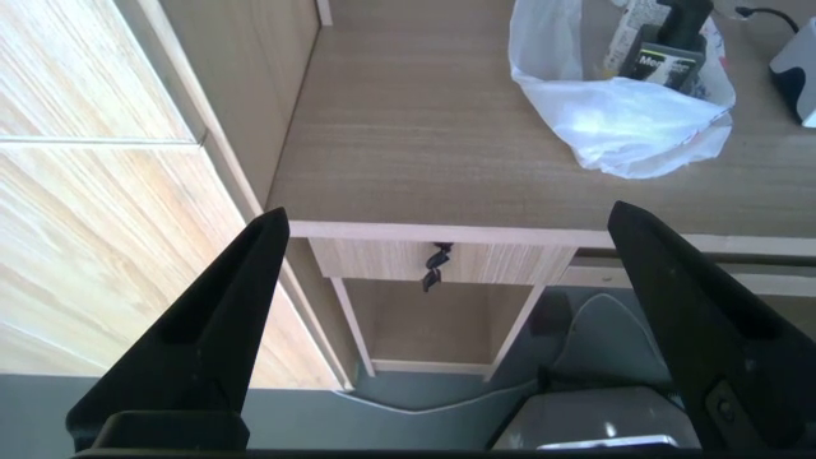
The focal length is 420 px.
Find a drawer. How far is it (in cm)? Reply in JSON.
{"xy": [380, 260], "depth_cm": 47.0}
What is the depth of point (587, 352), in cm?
102.8
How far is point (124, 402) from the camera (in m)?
0.07
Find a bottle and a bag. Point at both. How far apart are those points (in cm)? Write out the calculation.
Bottle: at (664, 61), depth ~ 39.0 cm
Bag: at (639, 129), depth ~ 38.2 cm
Gap across the image ~ 7.1 cm
Depth gap = 39.0 - 38.2 = 0.8 cm
Distance = sqrt(gap across the image**2 + depth gap**2) = sqrt(7.1**2 + 0.8**2) = 7.1 cm
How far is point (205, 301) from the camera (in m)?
0.09
